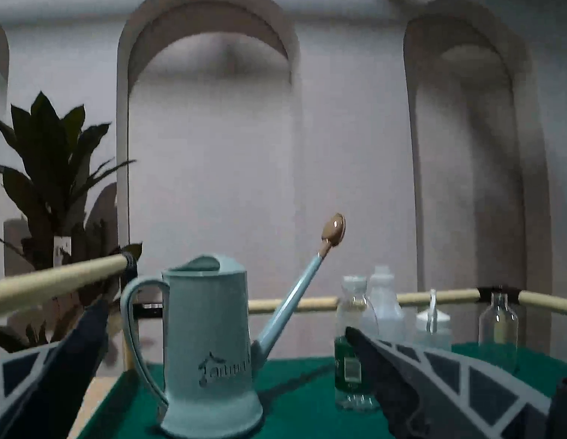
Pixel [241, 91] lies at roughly 5.7 ft from the camera.
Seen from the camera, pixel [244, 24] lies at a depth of 5.8 ft.
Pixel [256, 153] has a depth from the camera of 5.7 ft.
